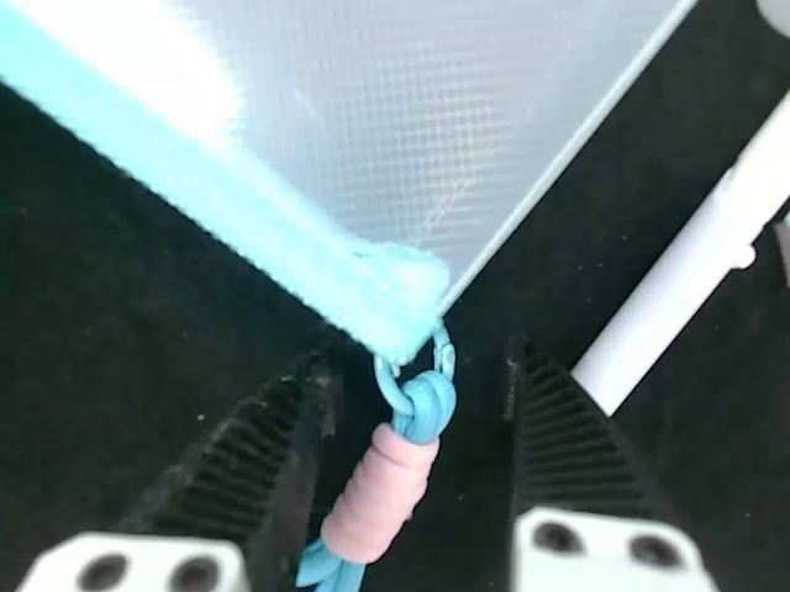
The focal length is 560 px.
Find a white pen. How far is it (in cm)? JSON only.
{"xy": [691, 296], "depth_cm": 11.5}
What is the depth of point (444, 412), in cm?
11.0
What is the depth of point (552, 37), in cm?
11.5
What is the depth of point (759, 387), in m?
0.138
